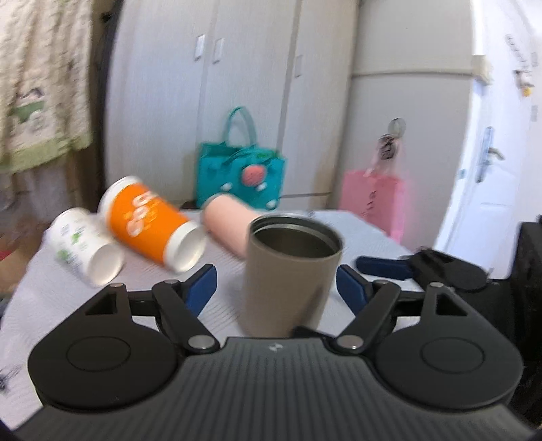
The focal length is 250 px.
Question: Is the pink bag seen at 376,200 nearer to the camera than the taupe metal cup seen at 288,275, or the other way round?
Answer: the taupe metal cup

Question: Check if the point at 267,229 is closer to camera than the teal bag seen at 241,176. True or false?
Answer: true

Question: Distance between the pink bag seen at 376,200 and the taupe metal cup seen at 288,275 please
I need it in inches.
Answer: around 35 inches

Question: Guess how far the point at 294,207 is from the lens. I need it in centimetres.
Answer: around 124 centimetres

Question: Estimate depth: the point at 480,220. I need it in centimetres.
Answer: around 84 centimetres

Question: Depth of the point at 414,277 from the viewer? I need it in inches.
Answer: around 7 inches

